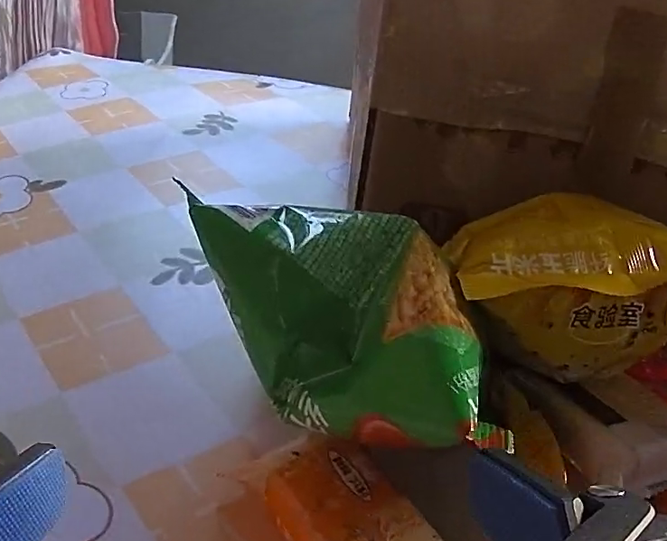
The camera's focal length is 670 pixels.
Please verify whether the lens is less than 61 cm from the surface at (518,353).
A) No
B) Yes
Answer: B)
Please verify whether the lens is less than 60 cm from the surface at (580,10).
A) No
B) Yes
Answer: B)
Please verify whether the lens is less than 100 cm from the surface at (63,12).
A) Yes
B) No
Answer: A)
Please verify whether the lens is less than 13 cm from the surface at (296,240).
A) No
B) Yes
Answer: A)
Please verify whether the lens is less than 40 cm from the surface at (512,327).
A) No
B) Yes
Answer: B)
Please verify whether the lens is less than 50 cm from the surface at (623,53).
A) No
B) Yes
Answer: B)
